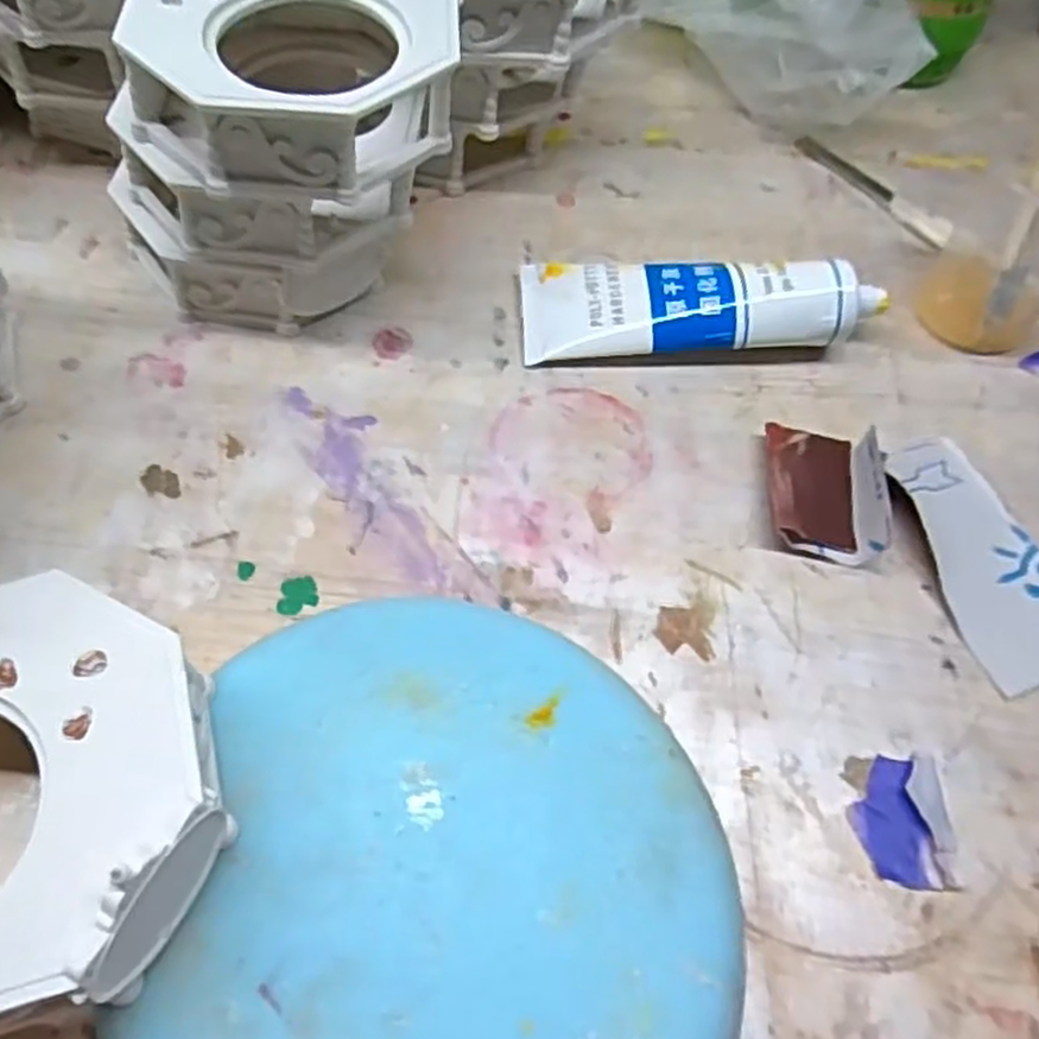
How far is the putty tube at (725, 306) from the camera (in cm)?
36.2
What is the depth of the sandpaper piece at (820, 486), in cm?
32.5
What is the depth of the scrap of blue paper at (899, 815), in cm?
26.9
